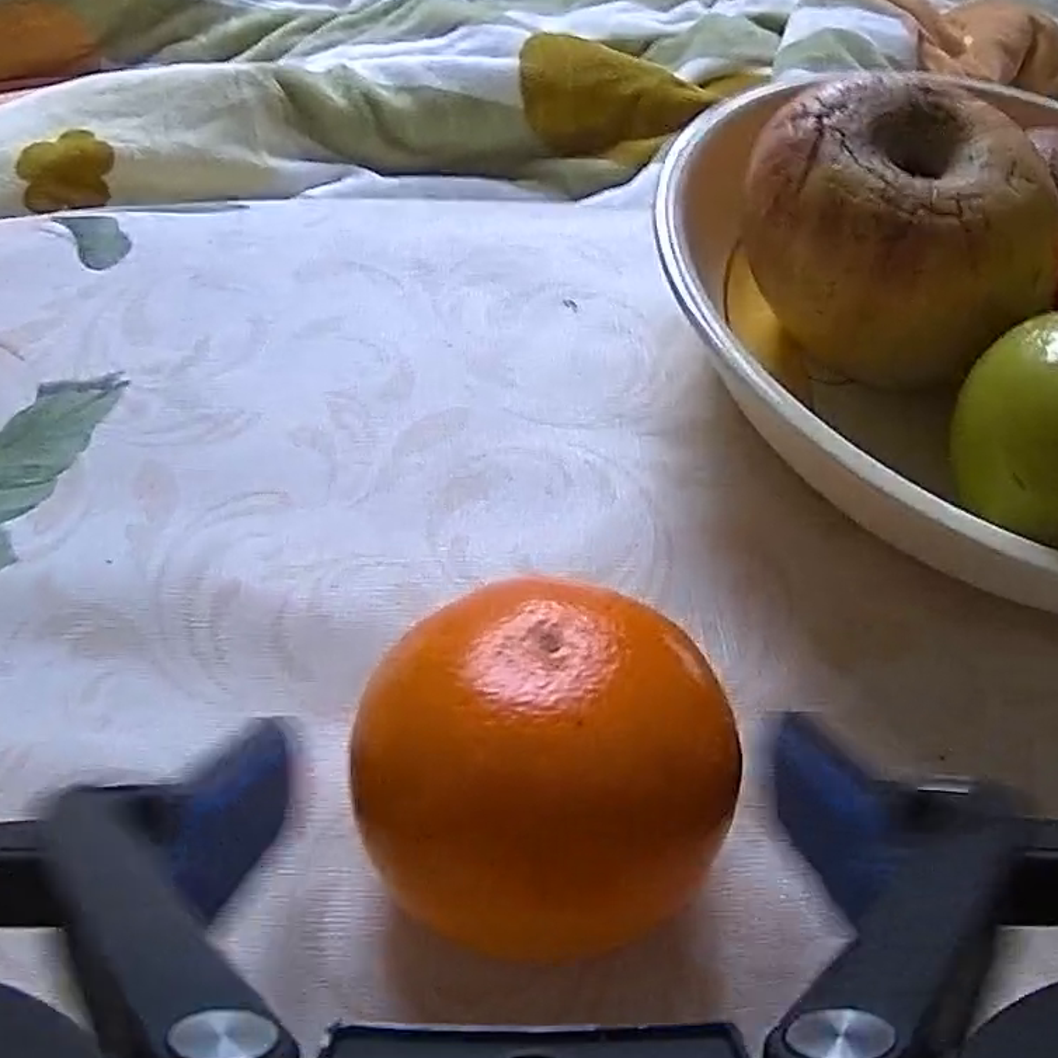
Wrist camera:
the tangerine at pixel (542, 744)_width:
53 millimeters
the tangerine at pixel (542, 744) depth estimate:
130 millimeters
